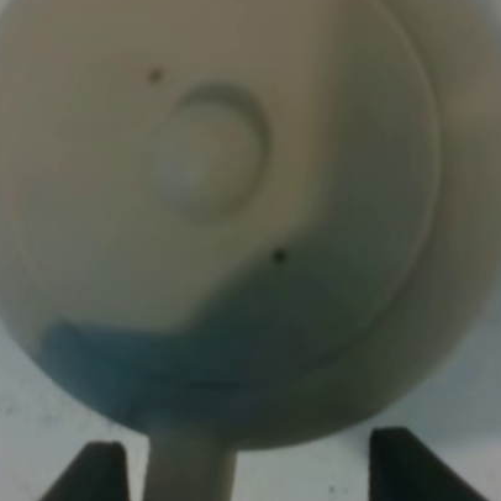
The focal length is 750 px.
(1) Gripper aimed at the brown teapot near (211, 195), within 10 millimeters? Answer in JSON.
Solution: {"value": false}
